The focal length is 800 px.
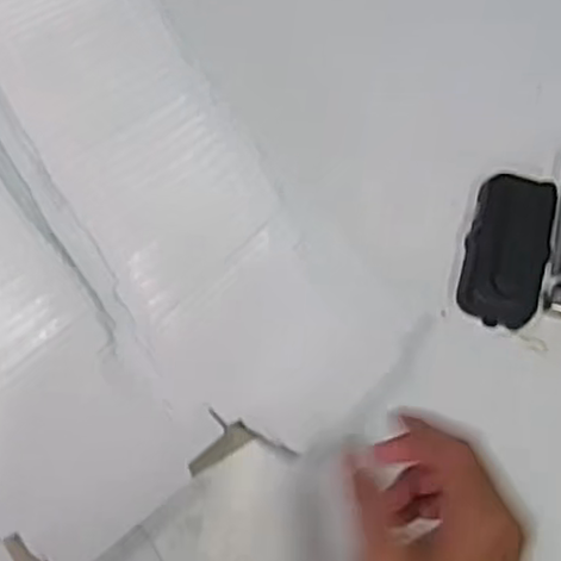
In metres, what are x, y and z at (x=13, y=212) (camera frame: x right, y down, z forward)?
(-0.178, -0.046, 0.518)

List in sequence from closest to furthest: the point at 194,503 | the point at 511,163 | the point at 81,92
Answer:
the point at 194,503 → the point at 81,92 → the point at 511,163

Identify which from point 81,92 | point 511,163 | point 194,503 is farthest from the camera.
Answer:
point 511,163

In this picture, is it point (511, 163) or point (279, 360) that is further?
point (511, 163)

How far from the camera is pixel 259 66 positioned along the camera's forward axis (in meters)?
0.575

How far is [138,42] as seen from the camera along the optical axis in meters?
0.565

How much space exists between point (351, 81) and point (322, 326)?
0.594ft

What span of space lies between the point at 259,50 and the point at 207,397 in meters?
0.250

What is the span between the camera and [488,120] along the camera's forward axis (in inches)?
24.03

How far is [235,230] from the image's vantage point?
0.539 meters

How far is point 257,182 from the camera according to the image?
55.2 cm

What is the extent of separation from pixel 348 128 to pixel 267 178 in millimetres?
69

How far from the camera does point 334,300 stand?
1.766 feet

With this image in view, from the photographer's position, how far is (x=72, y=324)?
508 millimetres

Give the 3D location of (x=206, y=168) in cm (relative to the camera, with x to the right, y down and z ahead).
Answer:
(-5.2, -7.6, 54.6)

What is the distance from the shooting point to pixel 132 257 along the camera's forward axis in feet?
1.714

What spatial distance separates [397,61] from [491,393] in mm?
244

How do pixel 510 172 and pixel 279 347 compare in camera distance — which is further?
pixel 510 172

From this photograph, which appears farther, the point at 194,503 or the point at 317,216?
the point at 317,216

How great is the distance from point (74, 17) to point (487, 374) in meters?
0.377

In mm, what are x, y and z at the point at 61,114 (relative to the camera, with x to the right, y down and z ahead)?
(-151, -113, 540)

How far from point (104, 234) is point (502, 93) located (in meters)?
0.309

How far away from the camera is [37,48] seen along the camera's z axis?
0.552 metres
